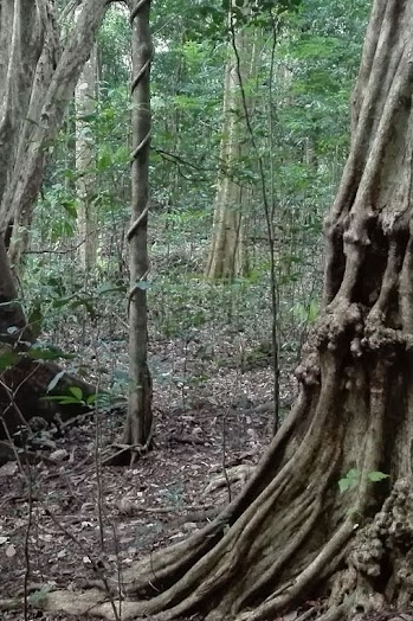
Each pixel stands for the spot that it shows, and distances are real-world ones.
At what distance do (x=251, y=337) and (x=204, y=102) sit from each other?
3.53 m

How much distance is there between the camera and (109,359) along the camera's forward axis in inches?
291

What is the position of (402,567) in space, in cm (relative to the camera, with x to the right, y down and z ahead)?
(76, 98, 311)

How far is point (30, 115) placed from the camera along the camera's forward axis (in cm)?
772

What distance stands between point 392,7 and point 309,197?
5.93m

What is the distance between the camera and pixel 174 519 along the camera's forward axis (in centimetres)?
456

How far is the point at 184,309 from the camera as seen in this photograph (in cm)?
971

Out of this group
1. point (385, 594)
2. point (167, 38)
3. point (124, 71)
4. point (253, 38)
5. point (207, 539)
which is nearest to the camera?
point (385, 594)

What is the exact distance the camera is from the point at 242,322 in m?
9.30

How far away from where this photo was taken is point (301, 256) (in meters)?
8.53

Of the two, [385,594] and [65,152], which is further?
[65,152]

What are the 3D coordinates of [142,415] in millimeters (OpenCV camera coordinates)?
(-456, 735, 5557)

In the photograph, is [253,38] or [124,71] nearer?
[253,38]

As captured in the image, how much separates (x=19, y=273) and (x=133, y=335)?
3216 millimetres

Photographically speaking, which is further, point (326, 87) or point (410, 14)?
point (326, 87)

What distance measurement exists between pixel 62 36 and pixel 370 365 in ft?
21.0

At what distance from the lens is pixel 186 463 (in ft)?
17.9

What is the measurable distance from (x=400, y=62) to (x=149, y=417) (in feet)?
10.3

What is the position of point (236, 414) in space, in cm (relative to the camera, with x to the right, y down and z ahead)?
(24, 83, 640)

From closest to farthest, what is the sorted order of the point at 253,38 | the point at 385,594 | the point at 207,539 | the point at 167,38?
1. the point at 385,594
2. the point at 207,539
3. the point at 253,38
4. the point at 167,38

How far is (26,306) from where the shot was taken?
7407 mm

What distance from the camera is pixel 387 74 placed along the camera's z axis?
139 inches

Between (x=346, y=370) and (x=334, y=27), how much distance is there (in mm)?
9061
